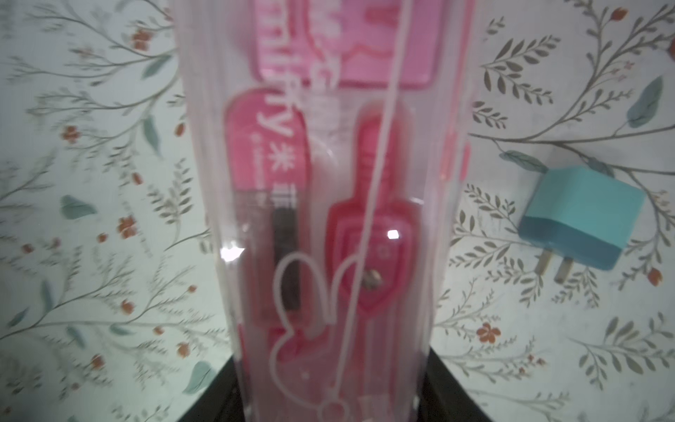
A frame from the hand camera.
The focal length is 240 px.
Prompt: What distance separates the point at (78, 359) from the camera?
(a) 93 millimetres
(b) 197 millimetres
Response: (b)

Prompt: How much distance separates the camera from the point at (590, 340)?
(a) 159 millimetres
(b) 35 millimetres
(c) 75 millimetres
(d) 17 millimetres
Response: (a)

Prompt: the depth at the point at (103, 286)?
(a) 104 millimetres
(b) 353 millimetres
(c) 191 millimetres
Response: (c)

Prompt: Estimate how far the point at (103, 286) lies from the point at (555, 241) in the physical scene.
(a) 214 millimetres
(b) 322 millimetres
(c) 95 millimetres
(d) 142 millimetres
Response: (b)

